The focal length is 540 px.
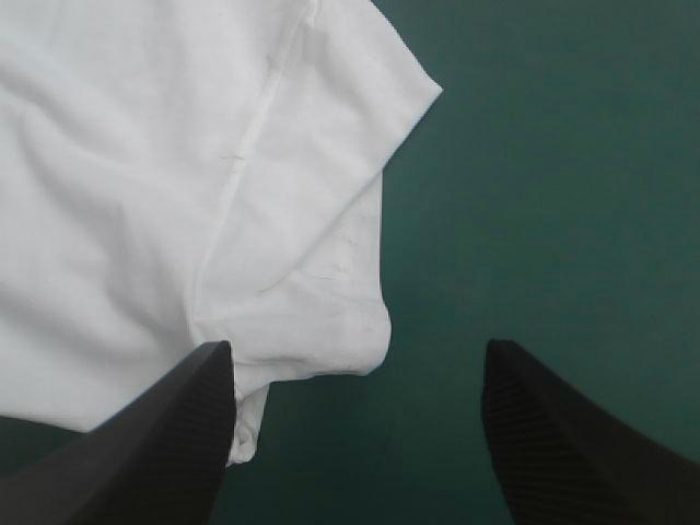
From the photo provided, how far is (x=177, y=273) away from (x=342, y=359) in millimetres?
91

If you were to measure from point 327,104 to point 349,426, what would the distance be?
165 millimetres

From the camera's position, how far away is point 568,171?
28.3cm

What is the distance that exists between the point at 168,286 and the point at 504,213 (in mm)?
170

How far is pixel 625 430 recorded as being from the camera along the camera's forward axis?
0.083m

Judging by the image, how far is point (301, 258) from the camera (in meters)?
0.274

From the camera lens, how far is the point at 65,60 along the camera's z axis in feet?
0.899

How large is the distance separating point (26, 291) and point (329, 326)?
15.0 centimetres

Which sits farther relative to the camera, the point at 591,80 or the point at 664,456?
the point at 591,80

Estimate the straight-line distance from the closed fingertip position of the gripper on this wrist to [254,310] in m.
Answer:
0.140

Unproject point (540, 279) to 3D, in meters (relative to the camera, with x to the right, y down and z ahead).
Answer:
(0.099, 0.022, 0.281)

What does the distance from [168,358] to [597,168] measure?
0.240 meters

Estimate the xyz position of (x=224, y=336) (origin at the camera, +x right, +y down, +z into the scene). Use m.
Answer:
(-0.055, 0.044, 0.242)

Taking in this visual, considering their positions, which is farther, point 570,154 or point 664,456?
point 570,154

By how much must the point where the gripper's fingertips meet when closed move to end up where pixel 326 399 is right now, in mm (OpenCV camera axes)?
(-13, 50, 152)

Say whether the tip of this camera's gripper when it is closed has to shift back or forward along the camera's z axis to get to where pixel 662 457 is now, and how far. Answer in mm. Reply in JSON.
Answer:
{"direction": "back", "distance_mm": 48}

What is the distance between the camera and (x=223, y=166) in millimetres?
274

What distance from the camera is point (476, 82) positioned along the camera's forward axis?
11.15 inches

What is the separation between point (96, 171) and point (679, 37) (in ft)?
1.013

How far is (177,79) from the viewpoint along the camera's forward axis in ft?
0.907

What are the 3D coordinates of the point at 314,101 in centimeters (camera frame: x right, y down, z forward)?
(-1.8, -7.0, 28.0)

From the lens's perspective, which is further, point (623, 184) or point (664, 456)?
point (623, 184)

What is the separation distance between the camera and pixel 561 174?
0.283 m

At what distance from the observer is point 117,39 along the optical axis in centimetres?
27.6

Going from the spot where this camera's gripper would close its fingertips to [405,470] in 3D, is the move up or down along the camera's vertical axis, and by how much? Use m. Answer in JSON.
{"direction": "down", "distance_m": 0.086}
